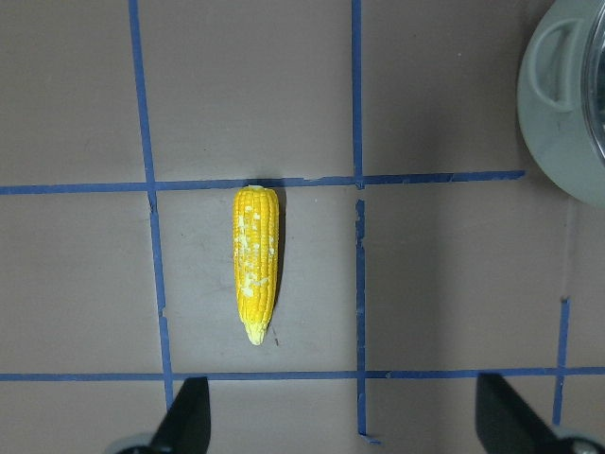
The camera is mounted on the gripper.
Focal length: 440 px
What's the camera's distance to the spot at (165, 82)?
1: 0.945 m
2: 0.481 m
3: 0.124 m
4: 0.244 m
2
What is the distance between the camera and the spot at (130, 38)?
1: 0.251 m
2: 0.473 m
2
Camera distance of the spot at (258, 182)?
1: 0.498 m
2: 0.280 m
1
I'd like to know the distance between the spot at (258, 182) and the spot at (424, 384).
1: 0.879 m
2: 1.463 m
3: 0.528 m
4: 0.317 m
4
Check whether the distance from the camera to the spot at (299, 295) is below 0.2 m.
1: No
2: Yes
1
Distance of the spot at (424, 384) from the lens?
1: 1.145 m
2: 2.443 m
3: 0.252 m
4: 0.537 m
4
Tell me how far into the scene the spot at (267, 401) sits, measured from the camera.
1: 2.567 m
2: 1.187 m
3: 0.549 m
3
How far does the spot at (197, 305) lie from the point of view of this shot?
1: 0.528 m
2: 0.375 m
1
